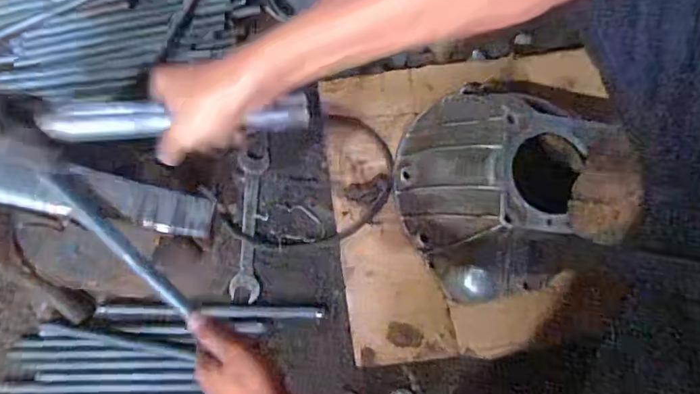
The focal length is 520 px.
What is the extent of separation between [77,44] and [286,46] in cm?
57.0

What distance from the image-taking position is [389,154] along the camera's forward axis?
2.743ft

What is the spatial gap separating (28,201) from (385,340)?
53.5 centimetres

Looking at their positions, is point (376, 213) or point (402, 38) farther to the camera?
point (376, 213)

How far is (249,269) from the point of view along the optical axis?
0.783m

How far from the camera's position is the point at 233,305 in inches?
30.59

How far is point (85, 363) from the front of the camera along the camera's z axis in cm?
73.5

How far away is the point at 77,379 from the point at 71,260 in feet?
0.767

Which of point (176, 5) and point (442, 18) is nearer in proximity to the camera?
point (442, 18)

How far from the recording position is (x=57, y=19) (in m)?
0.749

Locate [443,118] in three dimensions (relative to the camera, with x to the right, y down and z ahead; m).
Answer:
(0.131, -0.113, 0.764)

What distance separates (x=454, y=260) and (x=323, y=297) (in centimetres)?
19.8

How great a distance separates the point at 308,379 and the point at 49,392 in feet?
1.232

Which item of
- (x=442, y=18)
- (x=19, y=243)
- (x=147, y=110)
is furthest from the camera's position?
(x=19, y=243)

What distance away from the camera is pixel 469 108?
2.508 ft

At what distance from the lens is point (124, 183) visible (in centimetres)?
47.0

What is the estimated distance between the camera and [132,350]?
74.2 centimetres

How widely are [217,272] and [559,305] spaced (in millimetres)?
491

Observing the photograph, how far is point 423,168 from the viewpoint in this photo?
2.537 feet

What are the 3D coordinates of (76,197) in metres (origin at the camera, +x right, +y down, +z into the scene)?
(-0.251, 0.002, 0.450)

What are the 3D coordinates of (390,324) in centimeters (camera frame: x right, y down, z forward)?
(5.6, 18.6, 80.7)

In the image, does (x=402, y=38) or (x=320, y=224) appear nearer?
(x=402, y=38)

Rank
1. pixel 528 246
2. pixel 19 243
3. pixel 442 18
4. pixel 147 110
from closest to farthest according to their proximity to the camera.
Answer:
1. pixel 442 18
2. pixel 147 110
3. pixel 19 243
4. pixel 528 246
